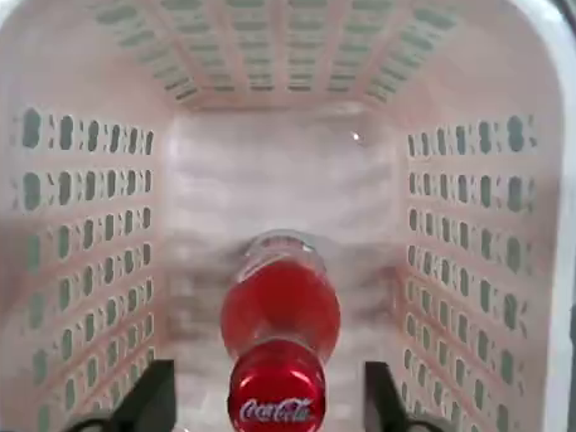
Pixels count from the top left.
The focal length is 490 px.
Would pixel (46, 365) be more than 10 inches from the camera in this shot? No
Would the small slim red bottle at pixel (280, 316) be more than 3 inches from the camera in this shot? Yes
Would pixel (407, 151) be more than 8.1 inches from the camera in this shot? Yes
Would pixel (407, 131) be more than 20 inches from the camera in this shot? No
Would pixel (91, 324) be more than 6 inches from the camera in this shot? Yes
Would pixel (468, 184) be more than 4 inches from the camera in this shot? Yes
